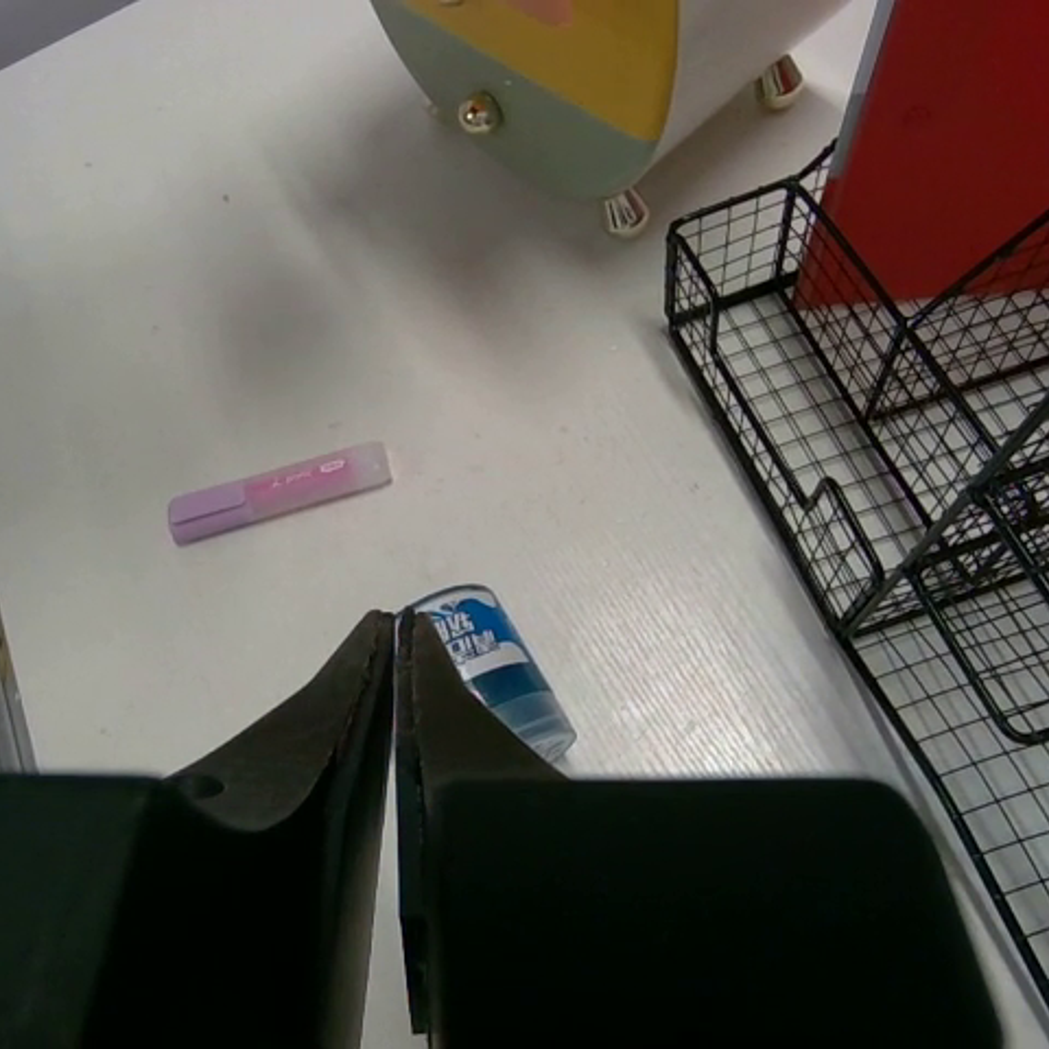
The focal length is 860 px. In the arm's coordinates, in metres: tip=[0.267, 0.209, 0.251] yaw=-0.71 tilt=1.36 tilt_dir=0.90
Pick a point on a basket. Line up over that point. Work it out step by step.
Basket: at (936, 449)
Going straight down, the gripper lands at: (517, 833)
Offset right in the image ≈ 0.197 m
Offset up in the image ≈ 0.162 m
Image right, in the arm's axes = (cos(yaw), sin(yaw)) = (cos(-0.71), sin(-0.71)) = (0.758, -0.652)
Image up, in the arm's axes = (-sin(yaw), cos(yaw)) = (0.652, 0.758)
Move = offset right · image right + offset up · image up = 0.197 · (0.758, -0.652) + 0.162 · (0.652, 0.758) = (0.255, -0.006) m
Target = tip + move = (0.267, 0.209) + (0.255, -0.006) = (0.522, 0.203) m
Length of the move = √(0.255² + (-0.006)²) = 0.255 m
Lined up to begin with (within 0.02 m)? 0.255 ≥ 0.02, so no
